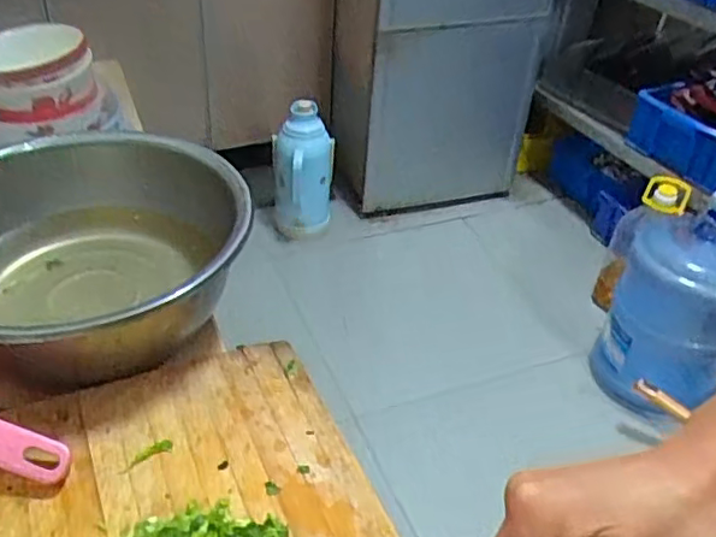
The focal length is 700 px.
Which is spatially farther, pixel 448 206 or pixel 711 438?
pixel 448 206

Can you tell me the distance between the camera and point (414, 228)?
190.0cm

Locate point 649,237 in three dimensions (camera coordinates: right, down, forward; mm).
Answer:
(596, -63, 1467)

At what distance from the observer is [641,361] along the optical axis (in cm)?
148.8

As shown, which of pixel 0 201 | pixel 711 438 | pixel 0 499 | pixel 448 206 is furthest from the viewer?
pixel 448 206

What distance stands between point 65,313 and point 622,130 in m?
1.623

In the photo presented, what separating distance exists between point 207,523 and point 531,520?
0.231 metres

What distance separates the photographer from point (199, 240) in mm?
639

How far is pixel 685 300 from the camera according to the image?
139.6cm

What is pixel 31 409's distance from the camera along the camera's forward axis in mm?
497

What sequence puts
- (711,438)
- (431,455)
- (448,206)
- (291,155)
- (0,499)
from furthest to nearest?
(448,206), (291,155), (431,455), (0,499), (711,438)

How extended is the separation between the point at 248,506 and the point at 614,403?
3.930 ft

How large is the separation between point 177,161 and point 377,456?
946 mm

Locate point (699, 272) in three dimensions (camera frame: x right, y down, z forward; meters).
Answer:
(0.653, 0.008, 1.377)

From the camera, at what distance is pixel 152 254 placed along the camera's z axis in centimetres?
63.8

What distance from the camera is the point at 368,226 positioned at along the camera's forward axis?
1.880 m

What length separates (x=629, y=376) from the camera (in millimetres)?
1509

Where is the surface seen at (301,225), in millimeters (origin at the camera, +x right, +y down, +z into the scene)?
(-149, -112, 1820)

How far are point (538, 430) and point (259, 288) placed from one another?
2.514 feet

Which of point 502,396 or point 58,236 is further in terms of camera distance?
point 502,396

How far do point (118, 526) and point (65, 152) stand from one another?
0.373 metres

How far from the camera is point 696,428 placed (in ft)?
0.932

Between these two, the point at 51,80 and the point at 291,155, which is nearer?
the point at 51,80
